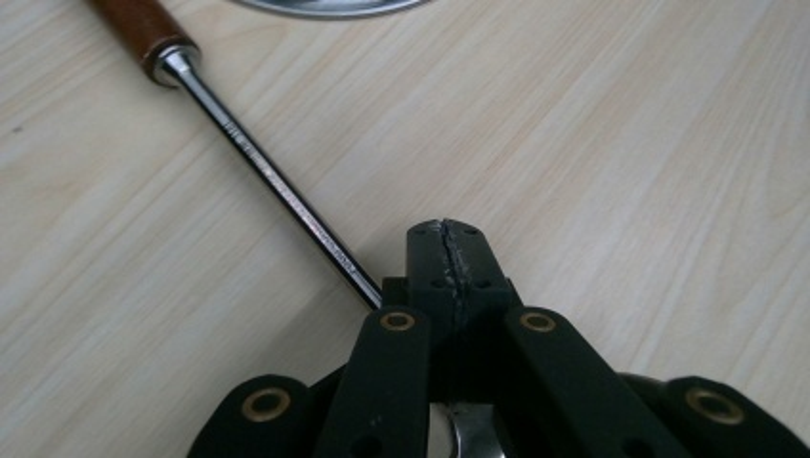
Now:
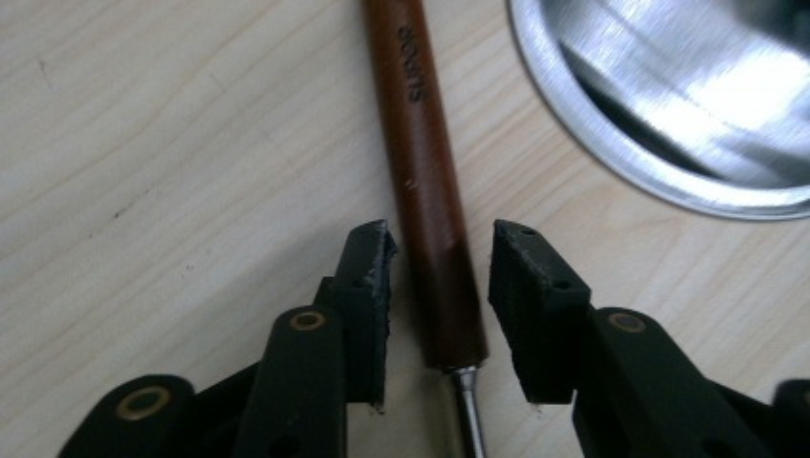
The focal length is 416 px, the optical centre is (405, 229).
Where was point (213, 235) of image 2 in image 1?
out of view
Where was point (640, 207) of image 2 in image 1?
[249, 20]
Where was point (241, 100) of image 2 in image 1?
out of view
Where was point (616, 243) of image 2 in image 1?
[226, 49]
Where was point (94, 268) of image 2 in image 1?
out of view
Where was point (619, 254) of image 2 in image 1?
[230, 58]
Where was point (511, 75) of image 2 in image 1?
out of view
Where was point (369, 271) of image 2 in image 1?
on the gripper
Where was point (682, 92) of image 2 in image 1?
out of view
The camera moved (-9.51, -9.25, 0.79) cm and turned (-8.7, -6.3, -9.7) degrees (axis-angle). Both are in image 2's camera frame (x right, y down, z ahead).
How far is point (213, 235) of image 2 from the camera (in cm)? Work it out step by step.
Match in image 1: out of view, so can't triangulate
Depth by eye ≈ 11.9 cm
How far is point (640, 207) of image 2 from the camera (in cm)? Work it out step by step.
Match in image 1: (249, 20)
Lens distortion: small
Corrected for the turn = (249, 20) rotated by (8.7, 6.3, 9.7) degrees = (331, -80)
Parallax in x = 331 - 640 = -309 px
Pixels from centre = 331 - 405 = -74 px
Depth = (focal length × move right - pixels from centre × move ahead) / parallax = (416 × (-9.51) - (-74) × 0.79) / (-309) = (-3956.16 - (-58.46)) / (-309) = -3897.7 / (-309) = 12.6 cm
